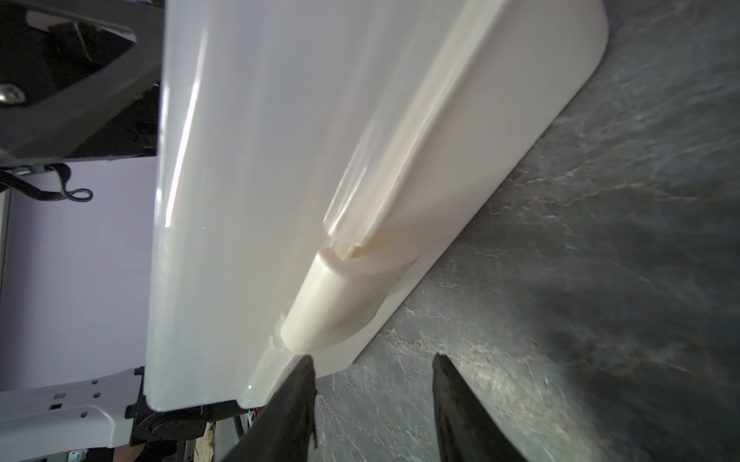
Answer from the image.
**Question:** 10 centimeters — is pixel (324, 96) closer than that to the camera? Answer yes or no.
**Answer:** yes

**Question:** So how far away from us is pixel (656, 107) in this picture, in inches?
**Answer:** approx. 3.2 inches

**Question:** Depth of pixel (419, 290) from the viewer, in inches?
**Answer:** approx. 6.2 inches

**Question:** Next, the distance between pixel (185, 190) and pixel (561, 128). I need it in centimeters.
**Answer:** approx. 13.2 centimeters

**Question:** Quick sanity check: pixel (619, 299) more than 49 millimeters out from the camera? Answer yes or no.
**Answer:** yes

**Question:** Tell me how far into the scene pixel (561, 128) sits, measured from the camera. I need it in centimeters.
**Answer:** approx. 10.3 centimeters

